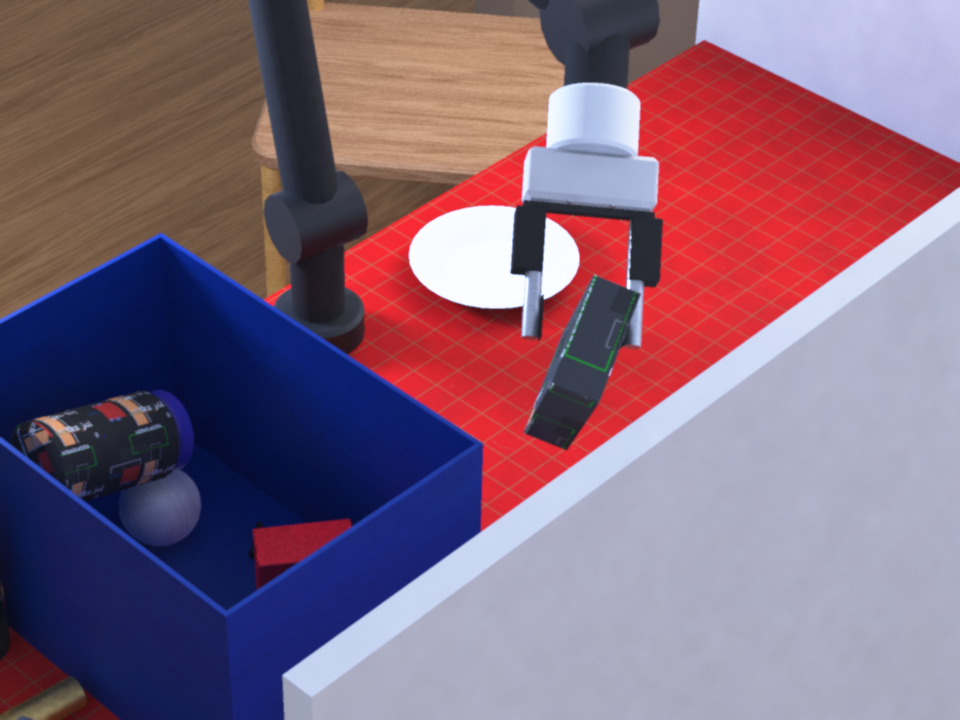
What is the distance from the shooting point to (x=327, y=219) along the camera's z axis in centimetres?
209.3

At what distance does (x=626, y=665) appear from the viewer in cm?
132.3

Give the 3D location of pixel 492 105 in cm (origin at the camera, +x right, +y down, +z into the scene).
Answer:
(1.8, -36.4, 330.2)

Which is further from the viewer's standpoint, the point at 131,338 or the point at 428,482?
the point at 131,338

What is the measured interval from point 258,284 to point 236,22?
81.1 cm

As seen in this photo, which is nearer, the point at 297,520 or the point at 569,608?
the point at 569,608

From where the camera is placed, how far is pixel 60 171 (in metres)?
3.952

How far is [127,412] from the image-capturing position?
74.28 inches

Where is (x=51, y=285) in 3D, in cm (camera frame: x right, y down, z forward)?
(-68.7, -11.9, 370.6)

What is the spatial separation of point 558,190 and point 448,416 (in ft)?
1.230

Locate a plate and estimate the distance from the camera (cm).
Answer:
[481,258], 230.5 cm

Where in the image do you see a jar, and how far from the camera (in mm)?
(110, 443), 1861 mm

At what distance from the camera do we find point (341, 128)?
10.658 feet

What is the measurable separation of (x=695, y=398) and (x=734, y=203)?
1.164 m

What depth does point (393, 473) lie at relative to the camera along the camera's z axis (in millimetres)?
1868

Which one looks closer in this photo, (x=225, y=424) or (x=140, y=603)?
(x=140, y=603)

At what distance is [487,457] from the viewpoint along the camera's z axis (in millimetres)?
2082

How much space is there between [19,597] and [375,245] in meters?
0.614

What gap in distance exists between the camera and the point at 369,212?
3.879 meters
